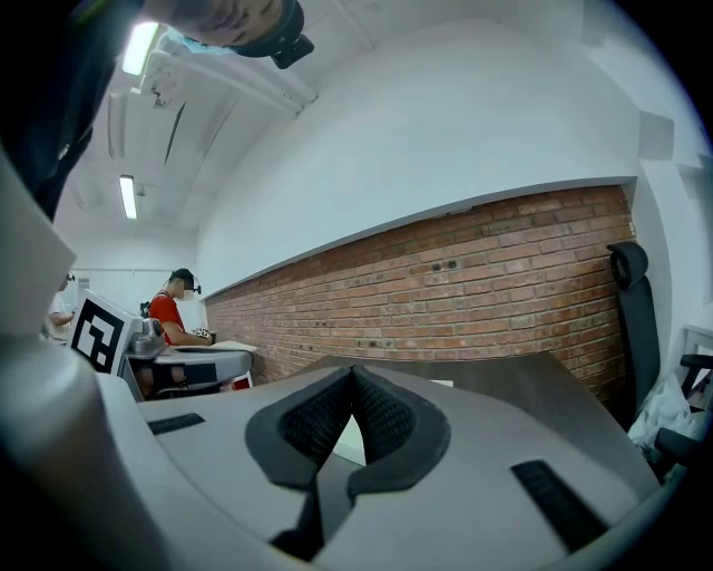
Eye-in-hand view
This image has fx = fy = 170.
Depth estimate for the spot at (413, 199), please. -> 64.2 centimeters
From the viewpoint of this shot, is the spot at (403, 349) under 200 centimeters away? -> yes
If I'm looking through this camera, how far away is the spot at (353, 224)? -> 79.9 centimeters
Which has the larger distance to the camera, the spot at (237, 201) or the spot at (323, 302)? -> the spot at (237, 201)
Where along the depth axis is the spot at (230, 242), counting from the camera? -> 169.7 centimeters
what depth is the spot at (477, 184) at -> 50.5 centimeters
